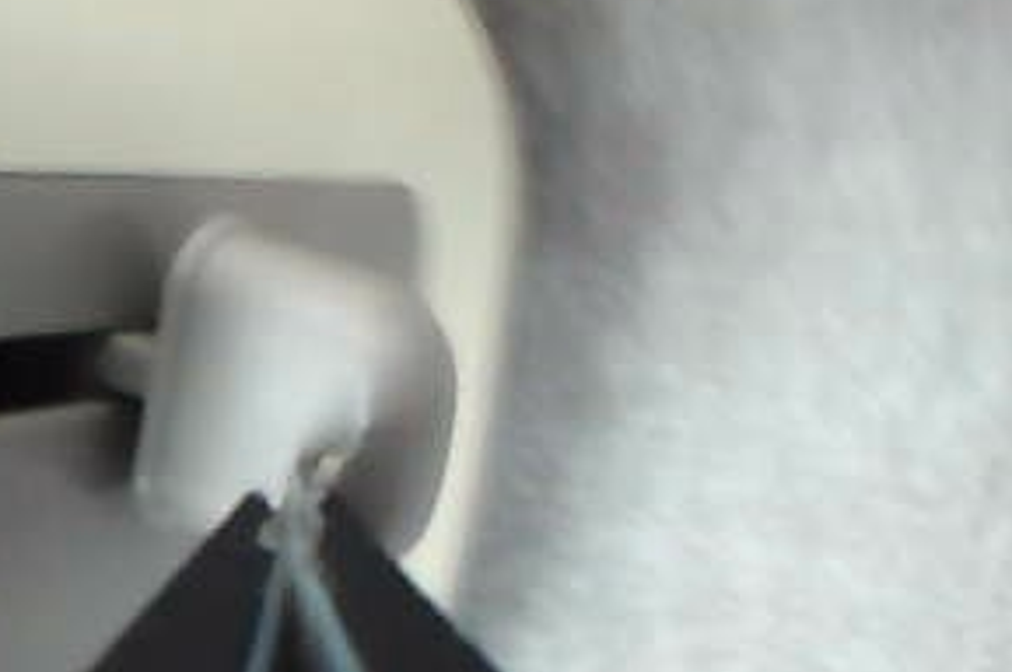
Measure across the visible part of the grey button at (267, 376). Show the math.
True size ≈ 3.2 cm
Edges: (103, 374), (449, 380)
Size in the image = √((449 - 103)² + (380 - 374)²) = 346 px
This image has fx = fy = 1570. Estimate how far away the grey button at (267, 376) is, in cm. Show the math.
Distance = focal length × true size / size in the image = 1570 × 3.2 / 346 = 14.5 cm
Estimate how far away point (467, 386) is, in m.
0.203
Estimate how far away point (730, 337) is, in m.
0.209
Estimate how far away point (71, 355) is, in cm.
14.1
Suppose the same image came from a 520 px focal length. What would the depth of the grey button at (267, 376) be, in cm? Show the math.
Distance = focal length × true size / size in the image = 520 × 3.2 / 346 = 4.8 cm
